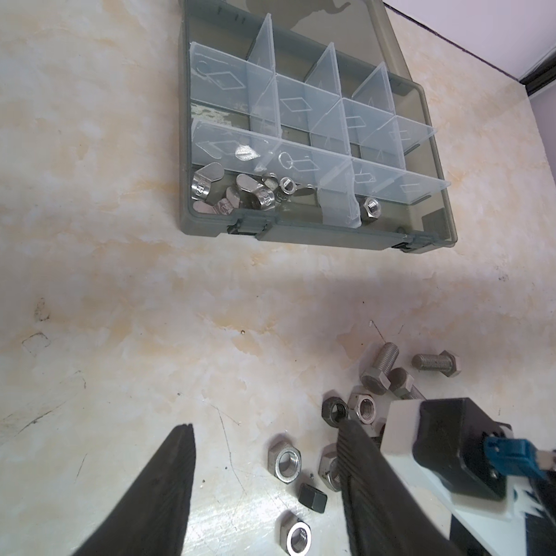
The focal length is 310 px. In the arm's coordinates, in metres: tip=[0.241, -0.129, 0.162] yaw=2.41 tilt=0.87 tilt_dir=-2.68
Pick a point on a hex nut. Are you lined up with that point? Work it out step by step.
Hex nut: at (328, 470)
Going straight down, the gripper lands at: (174, 405)
Offset right in the image ~ 0.126 m
Offset up in the image ~ -0.048 m
Image right, in the arm's axes = (cos(yaw), sin(yaw)) = (cos(2.41), sin(2.41)) = (-0.744, 0.668)
Image up, in the arm's axes = (-sin(yaw), cos(yaw)) = (-0.668, -0.744)
Move = offset right * image right + offset up * image up = 0.126 * (-0.744, 0.668) + (-0.048) * (-0.668, -0.744) = (-0.062, 0.120) m
Goal = tip + move = (0.241, -0.129) + (-0.062, 0.120) = (0.179, -0.009) m
Length of the move = sqrt((-0.062)**2 + 0.120**2) = 0.135 m
Lined up (within 0.02 m)? 0.135 >= 0.02, so no
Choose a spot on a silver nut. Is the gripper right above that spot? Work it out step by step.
Silver nut: at (285, 458)
Going straight down, the gripper lands at: (174, 405)
Offset right in the image ~ 0.089 m
Offset up in the image ~ -0.039 m
Image right, in the arm's axes = (cos(yaw), sin(yaw)) = (cos(2.41), sin(2.41)) = (-0.744, 0.668)
Image up, in the arm's axes = (-sin(yaw), cos(yaw)) = (-0.668, -0.744)
Move = offset right * image right + offset up * image up = 0.089 * (-0.744, 0.668) + (-0.039) * (-0.668, -0.744) = (-0.040, 0.088) m
Goal = tip + move = (0.241, -0.129) + (-0.040, 0.088) = (0.201, -0.041) m
Length of the move = sqrt((-0.040)**2 + 0.088**2) = 0.097 m
Lined up (within 0.02 m)? 0.097 >= 0.02, so no
